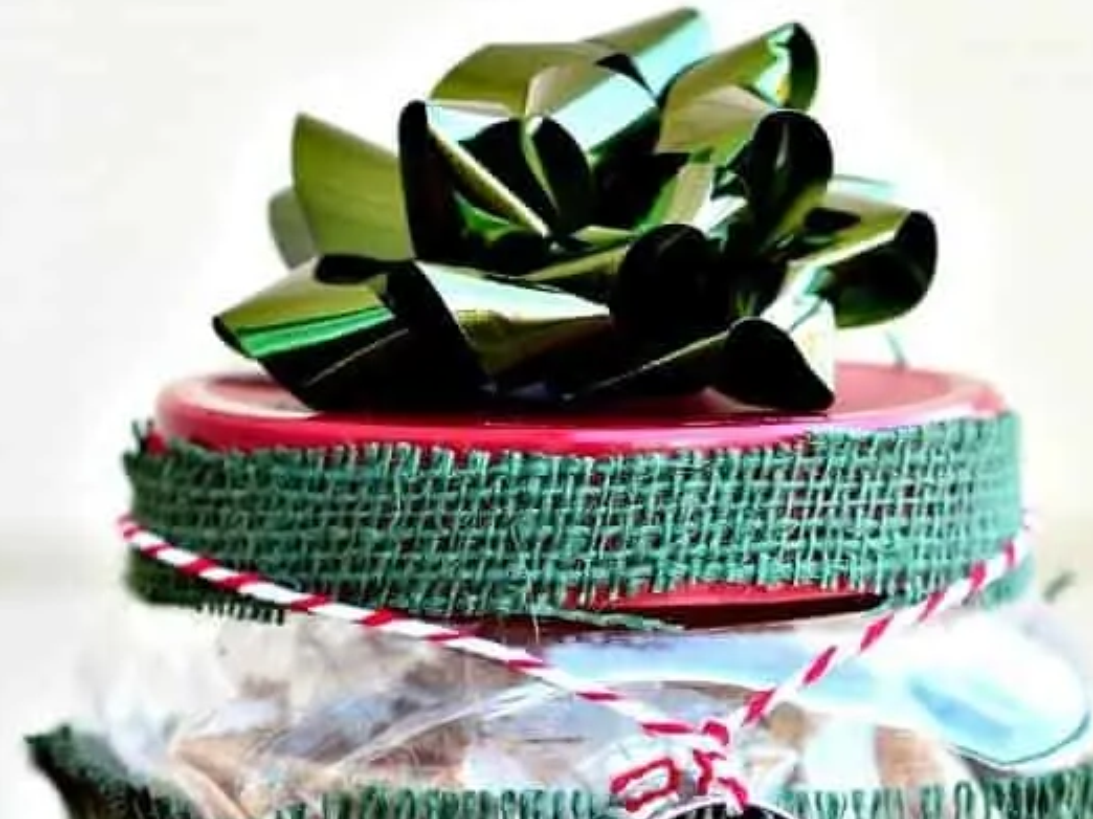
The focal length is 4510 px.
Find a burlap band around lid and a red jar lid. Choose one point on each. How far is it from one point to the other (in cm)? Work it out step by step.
Burlap band around lid: at (585, 512), depth ≈ 53.7 cm
Red jar lid: at (570, 428), depth ≈ 54.4 cm
Difference across the image ≈ 1.1 cm
Depth difference = 54.4 − 53.7 = 0.7 cm
Distance = √(difference across the image² + depth difference²) = √(1.1² + 0.7²) = 1.3 cm
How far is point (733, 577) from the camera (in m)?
0.54
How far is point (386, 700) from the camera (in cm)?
55.1
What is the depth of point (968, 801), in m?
0.56
